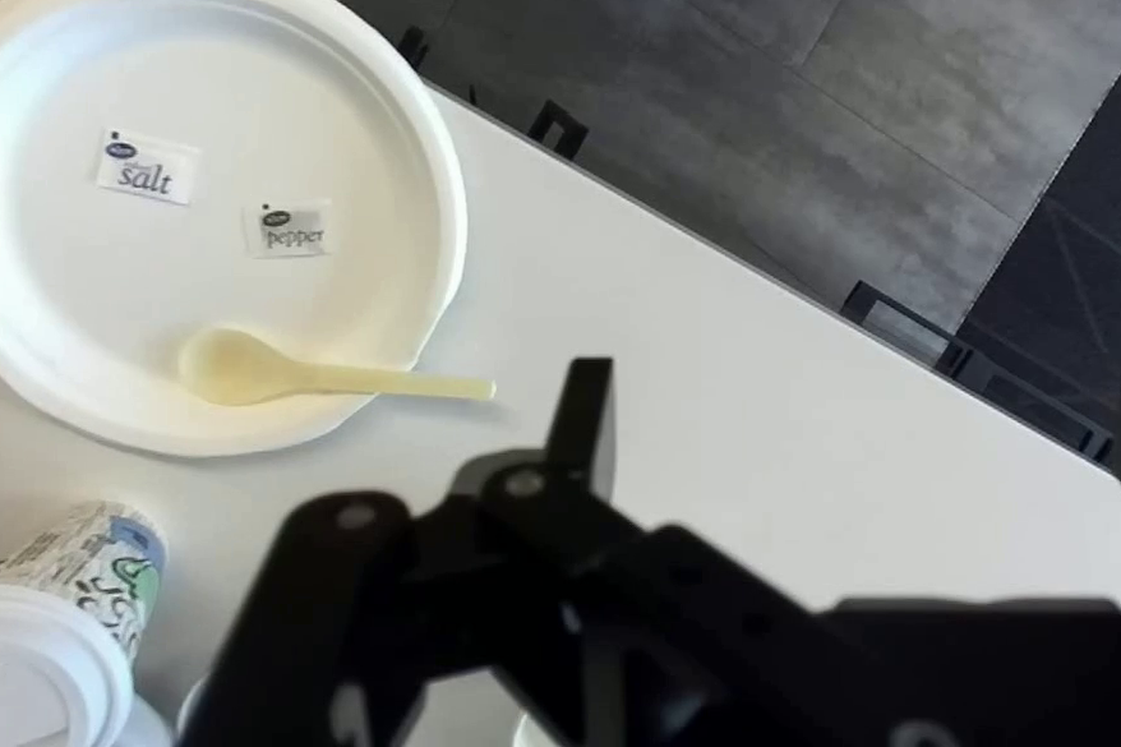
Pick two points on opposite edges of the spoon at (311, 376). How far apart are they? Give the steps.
Actual size ≈ 15.2 cm
Endpoints: (177, 362), (492, 397)
Size in the image = √((492 − 177)² + (397 − 362)²) = 317 px
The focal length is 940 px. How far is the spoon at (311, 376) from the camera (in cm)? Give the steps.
Depth = focal length × actual size ÷ size in the image = 940 × 15.2 ÷ 317 = 45.1 cm
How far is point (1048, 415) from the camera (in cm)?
157.9
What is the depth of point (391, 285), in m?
0.46
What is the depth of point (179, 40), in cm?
42.0
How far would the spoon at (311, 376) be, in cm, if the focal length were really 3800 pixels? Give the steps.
Depth = focal length × actual size ÷ size in the image = 3800 × 15.2 ÷ 317 = 182.2 cm
